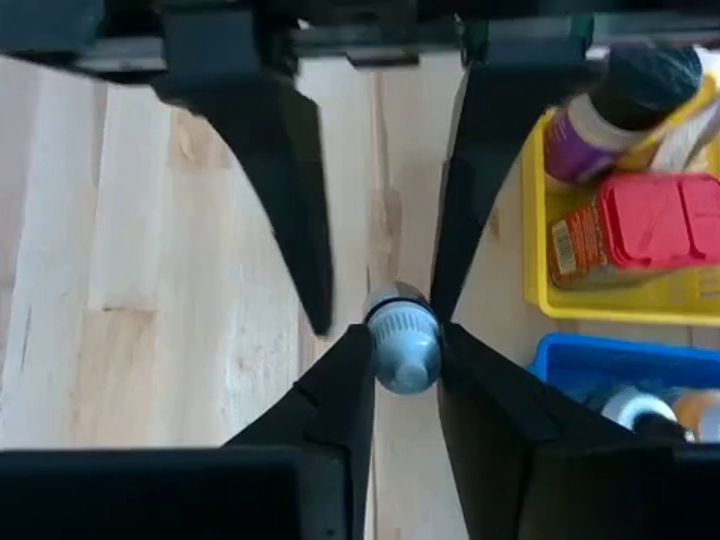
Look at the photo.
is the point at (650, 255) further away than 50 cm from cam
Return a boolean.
False
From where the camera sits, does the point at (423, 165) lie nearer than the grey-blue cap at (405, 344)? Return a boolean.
False
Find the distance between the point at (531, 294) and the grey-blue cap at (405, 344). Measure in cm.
20.5
